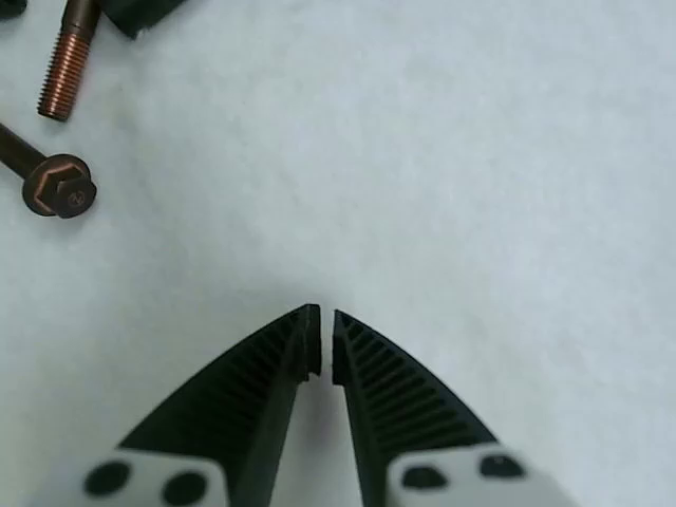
Prompt: I'm trying to tell which is farther from the camera, the threaded shank at (x=66, y=63) or the spot at pixel (x=250, y=398).
Response: threaded shank at (x=66, y=63)

Prompt: Tell me the distance between the camera and the spot at pixel (x=543, y=127). I need it in cm. Number only.
Response: 13.3

Prompt: Can you tell how far the spot at pixel (x=123, y=136) is from the camera? I need it in cm. Number only.
Response: 15.2

